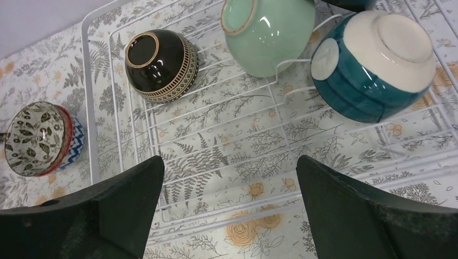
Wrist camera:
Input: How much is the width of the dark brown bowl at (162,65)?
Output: 3.9 inches
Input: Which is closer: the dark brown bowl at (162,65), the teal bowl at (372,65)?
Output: The teal bowl
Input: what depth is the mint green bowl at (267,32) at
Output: 10.0 inches
